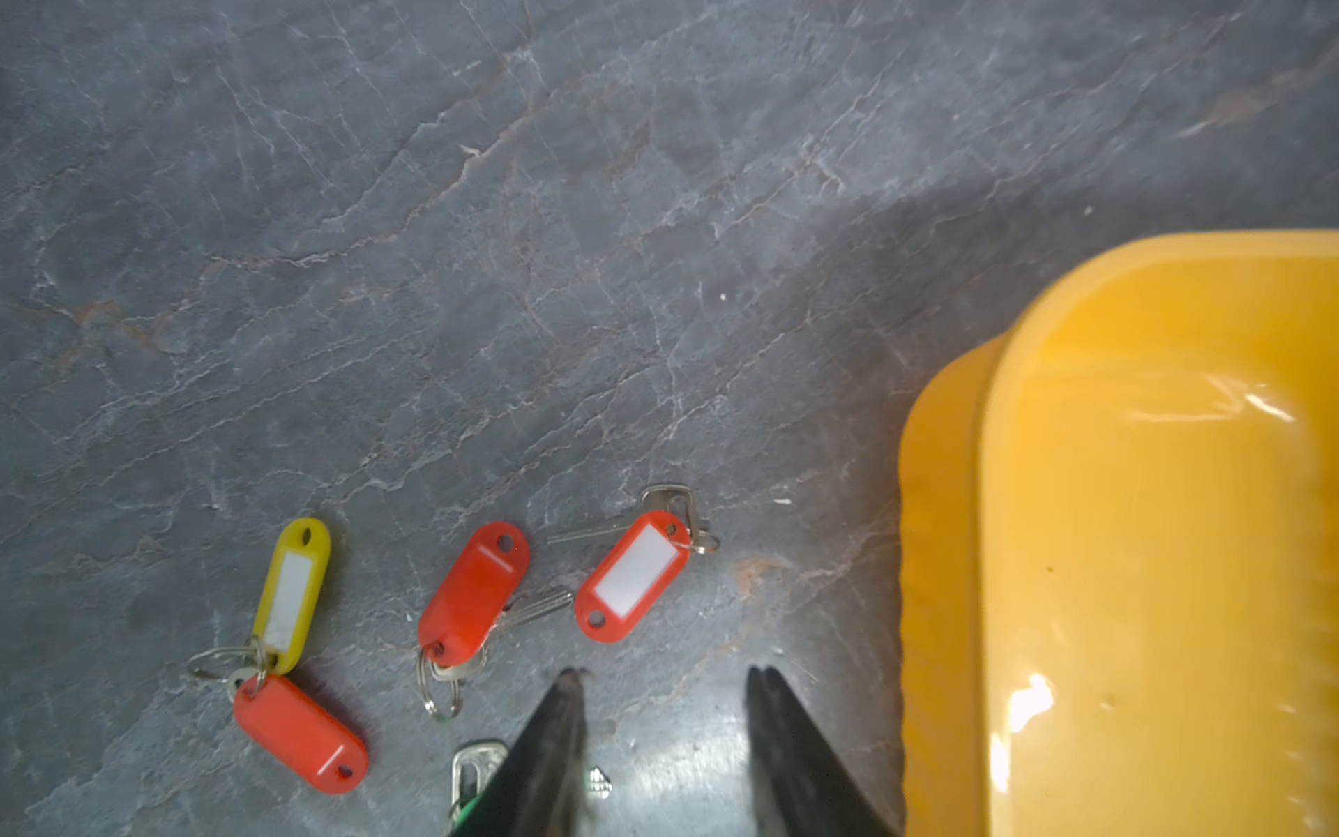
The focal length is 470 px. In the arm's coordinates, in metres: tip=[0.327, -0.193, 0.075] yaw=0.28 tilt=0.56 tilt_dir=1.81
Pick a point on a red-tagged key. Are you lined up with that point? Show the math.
Red-tagged key: pixel (648, 559)
Going straight down, the gripper lands at: (661, 598)
Error right in the image ≈ -0.004 m
Error up in the image ≈ 0.013 m
Image right, in the arm's axes = (cos(yaw), sin(yaw)) = (cos(0.28), sin(0.28)) = (0.961, 0.276)
Image up, in the arm's axes = (-sin(yaw), cos(yaw)) = (-0.276, 0.961)
Move = error right × image right + error up × image up = -0.004 × (0.961, 0.276) + 0.013 × (-0.276, 0.961) = (-0.007, 0.011) m
Target = tip + move = (0.327, -0.193) + (-0.007, 0.011) = (0.320, -0.182) m
Length of the move = √((-0.007)² + 0.011²) = 0.013 m
Lined up (within 0.02 m)? 0.013 < 0.02, so yes
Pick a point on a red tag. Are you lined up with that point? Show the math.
Red tag: pixel (490, 568)
Going straight down, the gripper lands at: (661, 598)
Error right in the image ≈ -0.059 m
Error up in the image ≈ 0.010 m
Image right, in the arm's axes = (cos(yaw), sin(yaw)) = (cos(0.28), sin(0.28)) = (0.961, 0.276)
Image up, in the arm's axes = (-sin(yaw), cos(yaw)) = (-0.276, 0.961)
Move = error right × image right + error up × image up = -0.059 × (0.961, 0.276) + 0.010 × (-0.276, 0.961) = (-0.059, -0.007) m
Target = tip + move = (0.327, -0.193) + (-0.059, -0.007) = (0.268, -0.200) m
Length of the move = √((-0.059)² + (-0.007)²) = 0.059 m
Lined up (within 0.02 m)? 0.059 ≥ 0.02, so no
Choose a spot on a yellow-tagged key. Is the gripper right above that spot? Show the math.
Yellow-tagged key: pixel (300, 559)
Going straight down, the gripper lands at: (661, 598)
Error right in the image ≈ -0.123 m
Error up in the image ≈ 0.014 m
Image right, in the arm's axes = (cos(yaw), sin(yaw)) = (cos(0.28), sin(0.28)) = (0.961, 0.276)
Image up, in the arm's axes = (-sin(yaw), cos(yaw)) = (-0.276, 0.961)
Move = error right × image right + error up × image up = -0.123 × (0.961, 0.276) + 0.014 × (-0.276, 0.961) = (-0.122, -0.020) m
Target = tip + move = (0.327, -0.193) + (-0.122, -0.020) = (0.205, -0.213) m
Length of the move = √((-0.122)² + (-0.020)²) = 0.124 m
Lined up (within 0.02 m)? 0.124 ≥ 0.02, so no
